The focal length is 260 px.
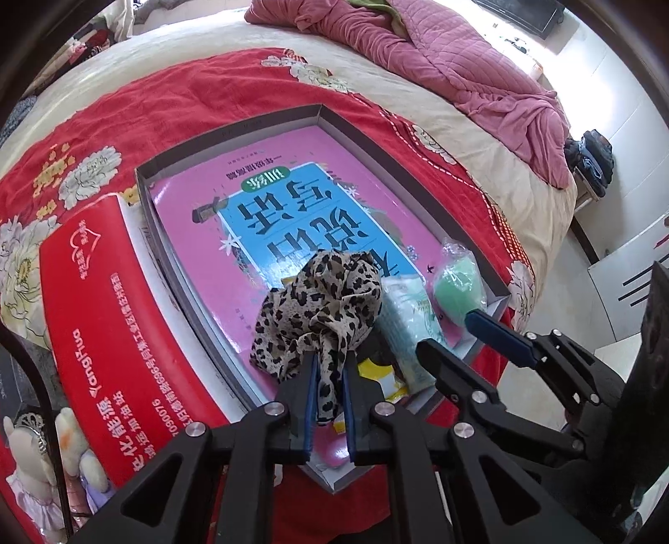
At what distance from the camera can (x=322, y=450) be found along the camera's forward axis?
14.9 centimetres

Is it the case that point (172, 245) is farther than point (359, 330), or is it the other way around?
point (172, 245)

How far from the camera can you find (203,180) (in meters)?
0.208

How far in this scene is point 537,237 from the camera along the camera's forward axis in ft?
0.994

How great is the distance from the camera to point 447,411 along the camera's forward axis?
0.583 feet

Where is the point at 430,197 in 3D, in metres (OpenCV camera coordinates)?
(0.096, -0.094, 0.228)

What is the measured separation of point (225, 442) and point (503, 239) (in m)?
0.347

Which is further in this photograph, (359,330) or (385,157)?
(385,157)

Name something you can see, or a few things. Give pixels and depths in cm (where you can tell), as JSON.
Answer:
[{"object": "plush toy", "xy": [46, 452]}, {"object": "leopard-print cloth", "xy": [322, 289], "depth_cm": 13.5}, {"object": "shallow grey box", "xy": [234, 130], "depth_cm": 21.7}]

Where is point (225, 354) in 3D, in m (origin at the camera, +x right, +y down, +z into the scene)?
(-0.073, 0.042, 0.162)

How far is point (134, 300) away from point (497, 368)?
11.43 inches

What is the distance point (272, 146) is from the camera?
242 millimetres

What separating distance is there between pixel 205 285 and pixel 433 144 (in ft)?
1.145

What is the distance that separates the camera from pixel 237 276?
0.609 feet

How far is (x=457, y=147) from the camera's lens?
338 millimetres

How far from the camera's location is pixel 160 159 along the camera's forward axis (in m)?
0.182

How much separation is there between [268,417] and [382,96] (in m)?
0.516

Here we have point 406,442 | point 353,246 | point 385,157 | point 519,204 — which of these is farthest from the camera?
point 519,204
